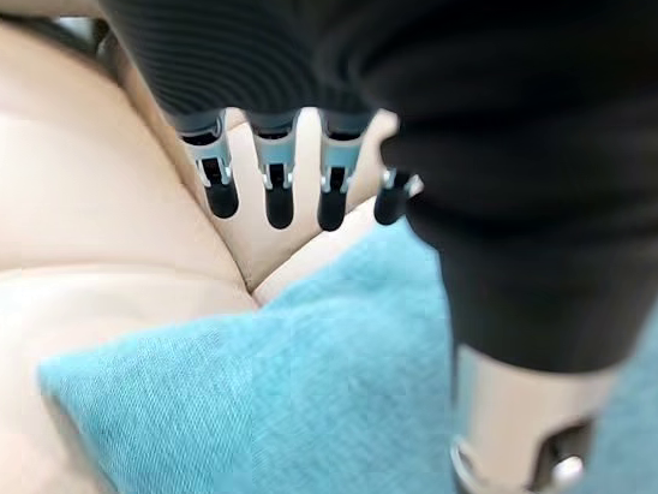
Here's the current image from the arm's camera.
Range to point <392, 466>, in centimeters? Looks like 14.7 cm.
Could you check which is nearer to the camera, point <268, 90> or point <251, 456>? Point <268, 90> sits closer.
Who is nearer to the camera, point <85, 399> or point <467, 266>? Should be point <467, 266>.
Say how far point <268, 90> is from point <467, 266>. Answer in centimeters. About 5.6 cm, straight-line.
Tell me how far it is between point <251, 456> and point <520, 326>. Answer in centimeters. Best guess: 14.6 cm.
How do point <407, 283> and point <520, 326> compare, which is closer to the camera? point <520, 326>
